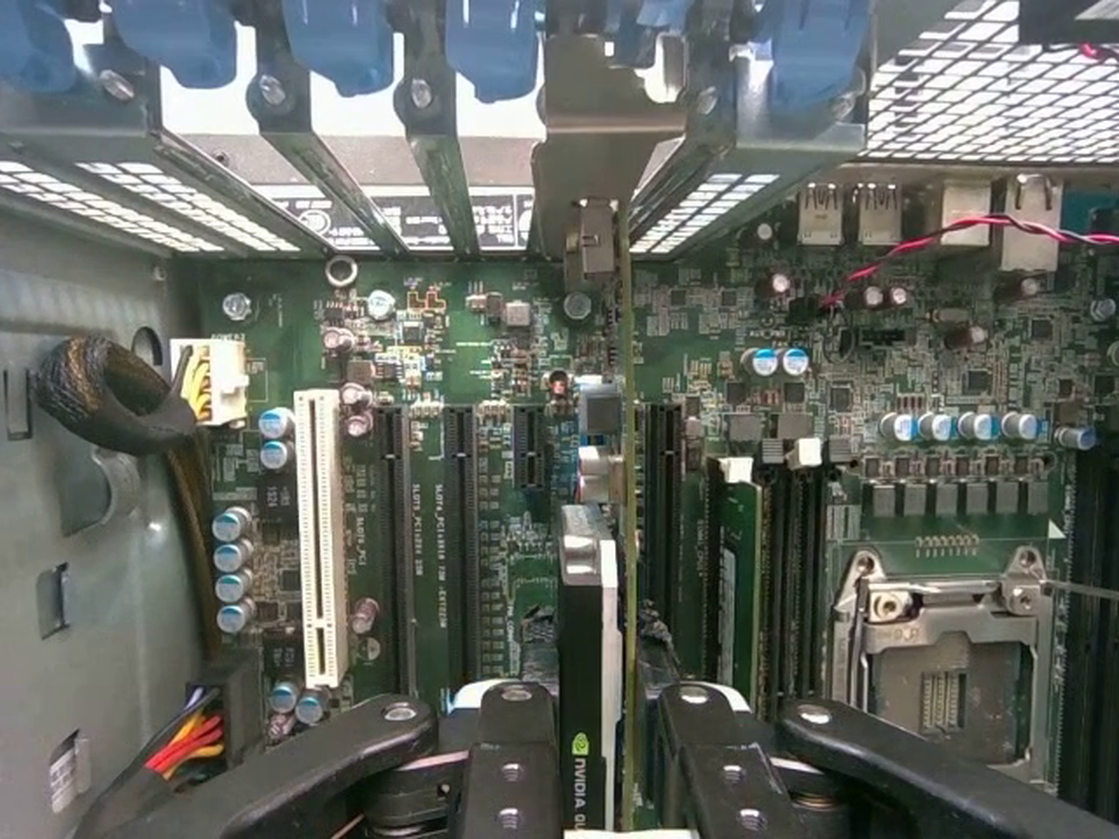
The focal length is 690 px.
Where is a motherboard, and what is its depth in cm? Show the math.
Location: (857, 467)
Endpoints: (214, 464), (1073, 516)
Apparent size = √((1073 - 214)² + (516 - 464)²) = 861 px
Physical size ≈ 27.4 cm
Depth = focal length · physical size / apparent size = 690 · 27.4 / 861 = 22.0 cm
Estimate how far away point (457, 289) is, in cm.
20.6
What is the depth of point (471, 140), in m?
0.103
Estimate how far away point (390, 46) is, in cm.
8.9
